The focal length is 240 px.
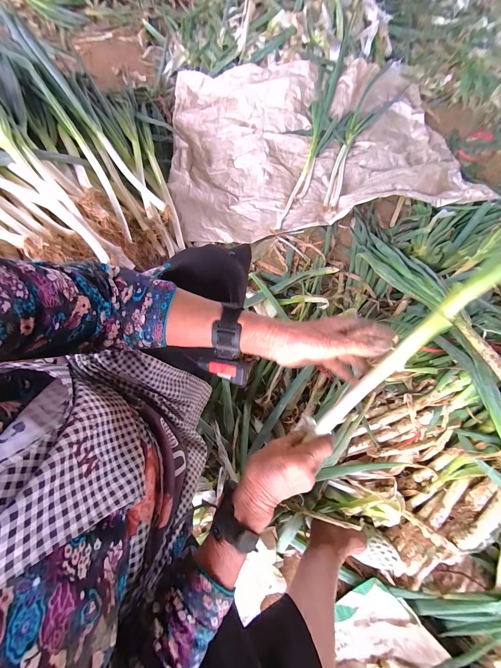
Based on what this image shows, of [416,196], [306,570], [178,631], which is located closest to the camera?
[178,631]

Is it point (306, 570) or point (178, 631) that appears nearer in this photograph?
point (178, 631)

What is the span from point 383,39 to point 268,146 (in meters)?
0.725

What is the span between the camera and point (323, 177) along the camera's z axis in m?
1.035

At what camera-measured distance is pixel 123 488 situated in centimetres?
23.4

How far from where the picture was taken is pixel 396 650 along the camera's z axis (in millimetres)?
584

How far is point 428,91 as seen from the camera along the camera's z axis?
3.945 feet

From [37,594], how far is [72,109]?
1.264 meters

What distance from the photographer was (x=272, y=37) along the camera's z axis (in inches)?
37.36

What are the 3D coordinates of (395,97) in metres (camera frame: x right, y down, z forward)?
(0.698, -1.134, 1.147)

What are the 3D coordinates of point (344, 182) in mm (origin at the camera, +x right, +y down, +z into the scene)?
(403, -651, 1030)

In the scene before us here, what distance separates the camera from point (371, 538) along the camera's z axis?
23.80 inches

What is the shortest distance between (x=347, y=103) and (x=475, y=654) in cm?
182.9

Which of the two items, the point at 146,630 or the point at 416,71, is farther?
the point at 416,71

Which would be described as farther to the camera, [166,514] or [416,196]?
[416,196]

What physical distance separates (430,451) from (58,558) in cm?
80.3

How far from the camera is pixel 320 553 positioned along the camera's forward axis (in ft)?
1.784

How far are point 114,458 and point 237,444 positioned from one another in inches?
17.86

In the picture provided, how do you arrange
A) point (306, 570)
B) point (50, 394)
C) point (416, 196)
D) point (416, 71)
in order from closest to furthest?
point (50, 394) < point (306, 570) < point (416, 196) < point (416, 71)

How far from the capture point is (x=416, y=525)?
24.14 inches

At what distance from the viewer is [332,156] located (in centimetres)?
104.7

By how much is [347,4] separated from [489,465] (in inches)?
65.43

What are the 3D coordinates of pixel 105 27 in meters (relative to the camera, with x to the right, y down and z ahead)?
(-0.911, -1.923, 1.499)
